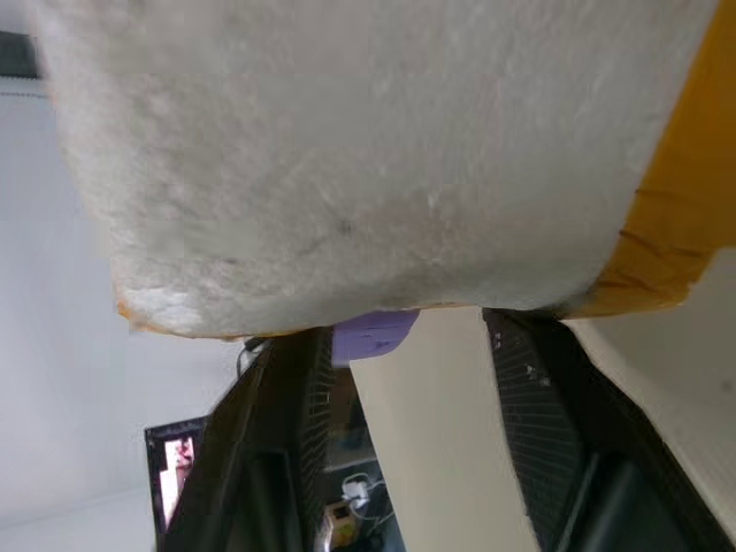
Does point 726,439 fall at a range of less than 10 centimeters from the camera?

Yep

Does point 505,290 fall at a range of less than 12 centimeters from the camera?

Yep

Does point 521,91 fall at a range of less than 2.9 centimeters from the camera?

Nope

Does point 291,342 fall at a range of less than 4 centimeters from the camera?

Nope

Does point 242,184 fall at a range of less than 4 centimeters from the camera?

Nope

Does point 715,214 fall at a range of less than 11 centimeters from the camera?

Yep

